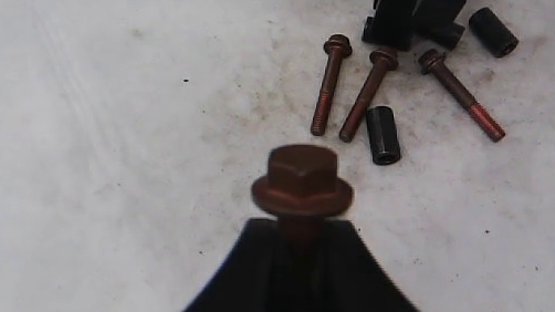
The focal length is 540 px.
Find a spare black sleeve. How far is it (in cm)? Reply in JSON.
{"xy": [384, 136], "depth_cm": 33.6}
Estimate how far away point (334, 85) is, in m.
0.363
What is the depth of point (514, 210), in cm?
32.8
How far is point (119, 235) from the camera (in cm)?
31.1
